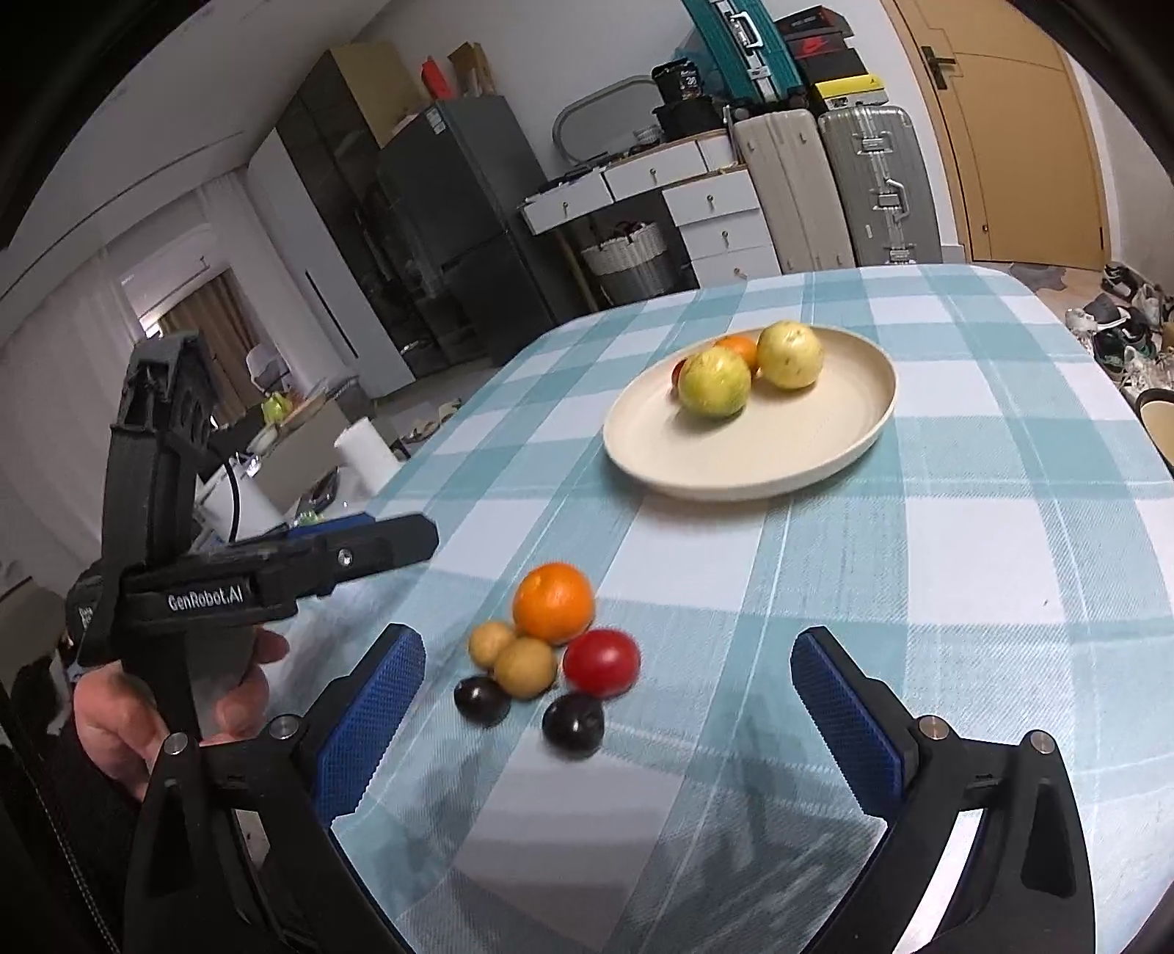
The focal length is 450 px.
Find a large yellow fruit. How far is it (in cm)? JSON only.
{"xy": [789, 349], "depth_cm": 25.8}
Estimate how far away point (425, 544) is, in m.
0.159
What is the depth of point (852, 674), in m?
0.083
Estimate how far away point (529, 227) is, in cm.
178.4
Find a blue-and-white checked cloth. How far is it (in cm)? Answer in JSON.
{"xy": [988, 564], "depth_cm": 14.3}
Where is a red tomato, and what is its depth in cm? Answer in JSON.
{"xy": [601, 664], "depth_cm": 16.8}
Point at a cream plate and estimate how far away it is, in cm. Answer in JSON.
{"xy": [792, 439], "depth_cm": 25.3}
